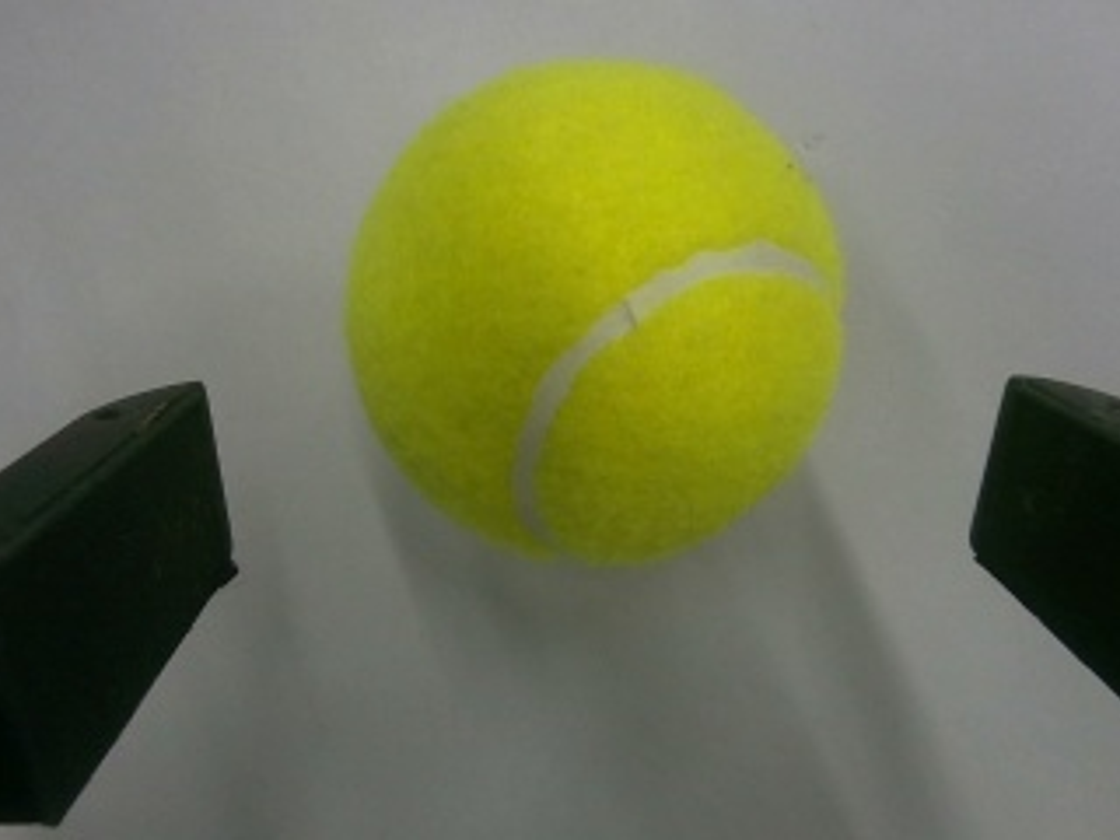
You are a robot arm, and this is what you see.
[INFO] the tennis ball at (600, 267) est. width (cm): 5.8
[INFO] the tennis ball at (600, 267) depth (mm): 76
